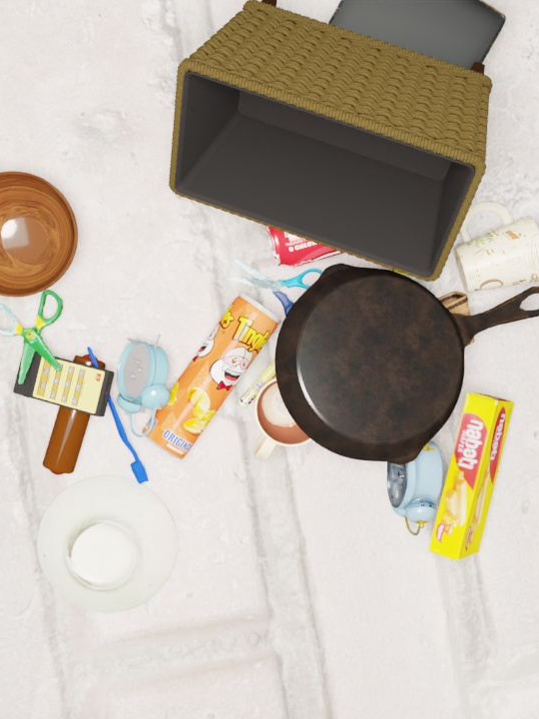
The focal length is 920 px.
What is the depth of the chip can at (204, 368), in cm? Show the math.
Opposite edges: (261, 306), (161, 448)
Real size across the line of sight ~ 21.4 cm
Size in the image = sqrt((261 - 161)**2 + (448 - 306)**2) = 174 px
Distance from the camera = focal length * real size / size in the image = 920 * 21.4 / 174 = 113.1 cm
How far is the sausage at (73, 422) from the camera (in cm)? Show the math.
Opposite edges: (98, 360), (61, 474)
Real size across the line of sight ~ 14.9 cm
Size in the image = sqrt((98 - 61)**2 + (474 - 360)**2) = 120 px
Distance from the camera = focal length * real size / size in the image = 920 * 14.9 / 120 = 114.2 cm
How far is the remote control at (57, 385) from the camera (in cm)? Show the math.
Opposite edges: (14, 383), (106, 409)
Real size across the line of sight ~ 11.7 cm
Size in the image = sqrt((106 - 14)**2 + (409 - 383)**2) = 96 px
Distance from the camera = focal length * real size / size in the image = 920 * 11.7 / 96 = 112.1 cm
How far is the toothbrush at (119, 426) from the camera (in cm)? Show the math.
Opposite edges: (87, 349), (144, 484)
Real size across the line of sight ~ 18.0 cm
Size in the image = sqrt((144 - 87)**2 + (484 - 349)**2) = 147 px
Distance from the camera = focal length * real size / size in the image = 920 * 18.0 / 147 = 112.7 cm
